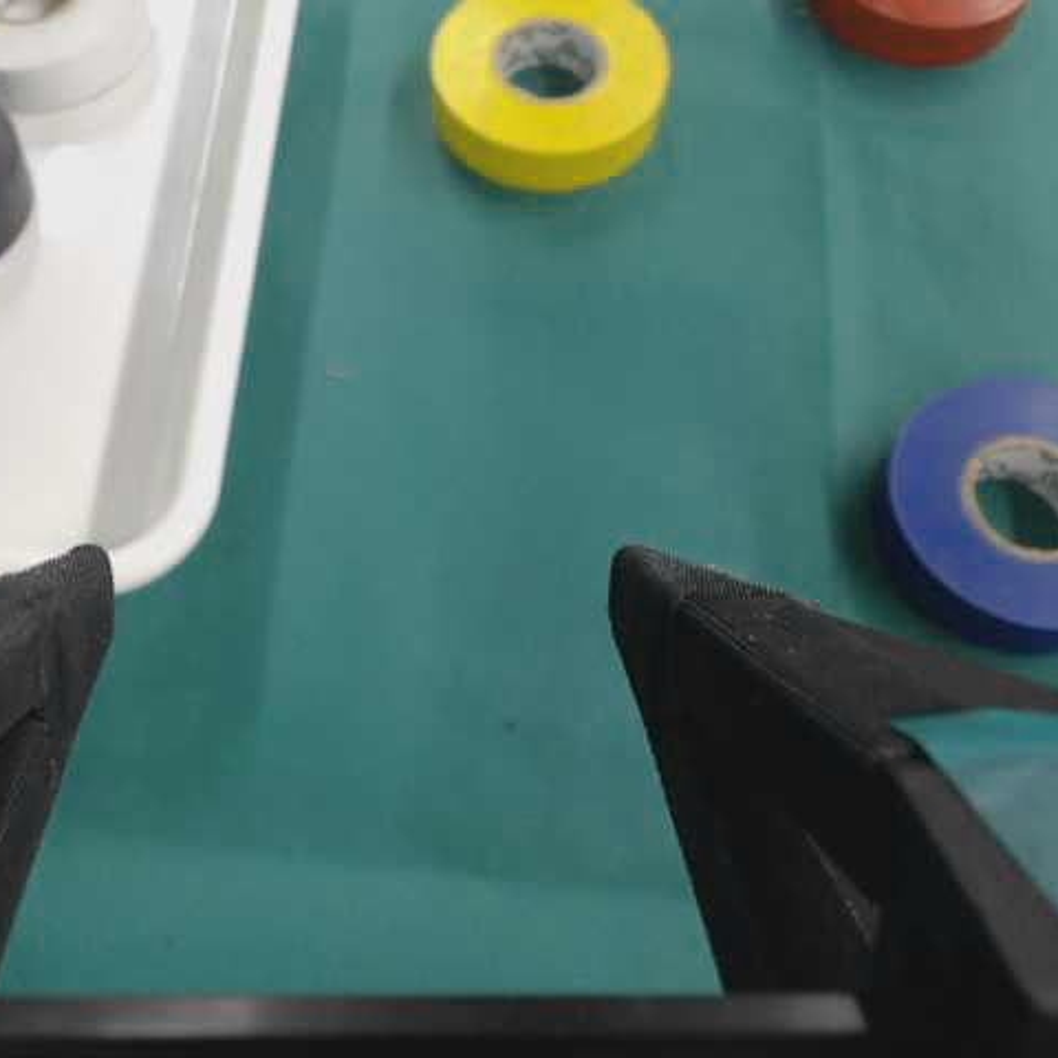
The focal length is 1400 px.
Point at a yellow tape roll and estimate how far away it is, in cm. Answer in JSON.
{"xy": [530, 142], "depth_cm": 42.8}
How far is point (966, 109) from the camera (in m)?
0.45
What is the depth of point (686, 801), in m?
0.14
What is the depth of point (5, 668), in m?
0.13
